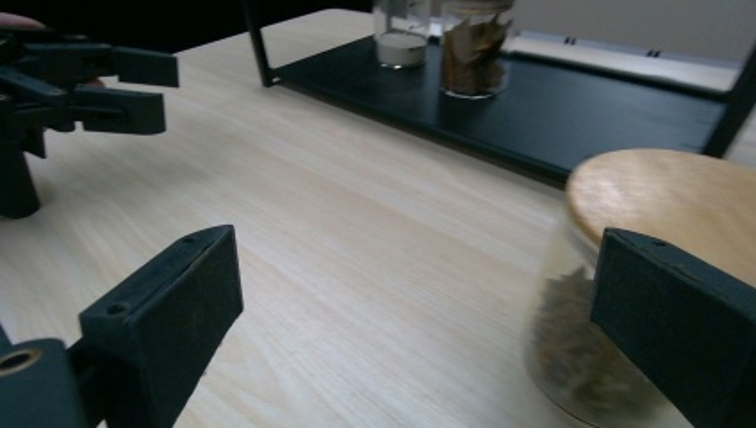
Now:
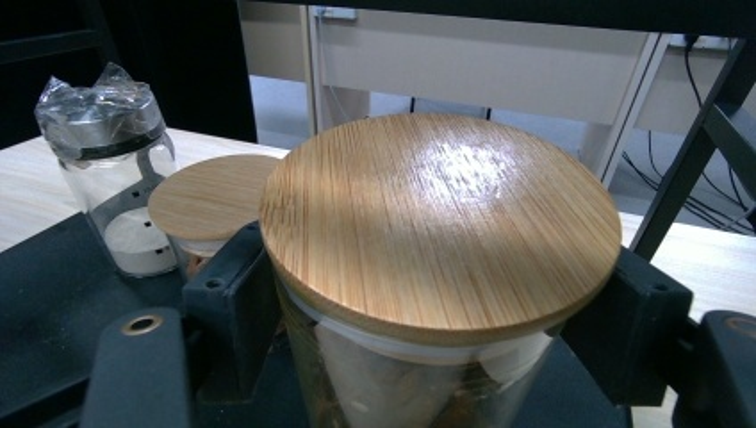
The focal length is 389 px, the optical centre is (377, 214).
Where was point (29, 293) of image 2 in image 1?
[337, 69]
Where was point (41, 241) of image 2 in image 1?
[333, 52]
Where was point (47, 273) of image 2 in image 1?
[342, 63]
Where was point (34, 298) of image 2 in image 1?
[341, 71]
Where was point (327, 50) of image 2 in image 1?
out of view
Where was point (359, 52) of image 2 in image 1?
out of view
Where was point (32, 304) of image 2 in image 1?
[341, 73]
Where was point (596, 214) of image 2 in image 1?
moved
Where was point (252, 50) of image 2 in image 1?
out of view
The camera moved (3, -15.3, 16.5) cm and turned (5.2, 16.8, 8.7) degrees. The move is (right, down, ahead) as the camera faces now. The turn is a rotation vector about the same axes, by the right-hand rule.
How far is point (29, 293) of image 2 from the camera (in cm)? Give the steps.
Same point in image 1: (337, 69)
Lens distortion: small
Corrected for the turn = (337, 69) rotated by (-5.2, -16.8, -8.7) degrees = (197, 115)
Parallax in y = 115 - 293 = -178 px
Pixels from centre = 115 - 214 = -99 px
Depth = (focal length * move down - pixels from centre * move ahead) / parallax = (389 * (-15.3) - (-99) * 16.5) / (-178) = (-5951.7 - (-1633.5)) / (-178) = -4318.2 / (-178) = 24.3 cm
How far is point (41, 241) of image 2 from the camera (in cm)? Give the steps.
Same point in image 1: (333, 52)
Lens distortion: small
Corrected for the turn = (333, 52) rotated by (-5.2, -16.8, -8.7) degrees = (190, 98)
Parallax in x = 190 - 41 = 149 px
Pixels from centre = 190 - 377 = -187 px
Depth = (focal length * move right - pixels from centre * move ahead) / parallax = (389 * 3 - (-187) * 16.5) / 149 = (1167 - (-3085.5)) / 149 = 4252.5 / 149 = 28.5 cm
